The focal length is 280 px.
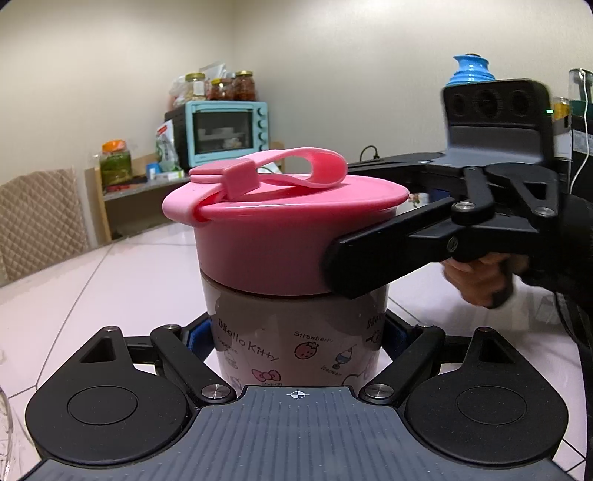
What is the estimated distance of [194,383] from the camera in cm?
6.6

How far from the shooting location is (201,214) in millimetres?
80

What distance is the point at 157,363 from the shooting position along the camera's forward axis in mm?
84

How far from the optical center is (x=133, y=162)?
3.500 ft

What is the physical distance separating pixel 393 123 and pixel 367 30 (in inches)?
16.69

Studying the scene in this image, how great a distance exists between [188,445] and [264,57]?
152.2 centimetres

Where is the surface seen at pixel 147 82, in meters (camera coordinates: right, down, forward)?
(-0.712, -0.768, 1.012)

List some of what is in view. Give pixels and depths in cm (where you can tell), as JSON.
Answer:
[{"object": "padded chair", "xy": [40, 221]}, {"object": "translucent bottle", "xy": [296, 333], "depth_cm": 8.6}, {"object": "teal oven", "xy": [226, 129], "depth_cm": 115.8}, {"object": "white table", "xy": [92, 296], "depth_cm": 28.2}, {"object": "wide pink cap", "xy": [281, 236], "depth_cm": 7.6}, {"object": "looped strap", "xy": [296, 166], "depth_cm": 130.2}]

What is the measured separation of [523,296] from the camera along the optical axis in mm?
246

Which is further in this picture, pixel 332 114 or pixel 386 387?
pixel 332 114

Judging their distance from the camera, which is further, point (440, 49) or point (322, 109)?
point (322, 109)

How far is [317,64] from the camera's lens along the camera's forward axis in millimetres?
1042

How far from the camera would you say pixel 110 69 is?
33.48 inches

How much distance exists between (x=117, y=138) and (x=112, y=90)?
235 millimetres

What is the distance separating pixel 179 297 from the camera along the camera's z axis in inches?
11.36

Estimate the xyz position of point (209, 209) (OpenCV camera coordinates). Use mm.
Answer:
(-26, -10, 78)

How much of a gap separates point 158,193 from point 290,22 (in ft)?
3.426

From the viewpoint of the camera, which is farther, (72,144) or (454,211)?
(72,144)
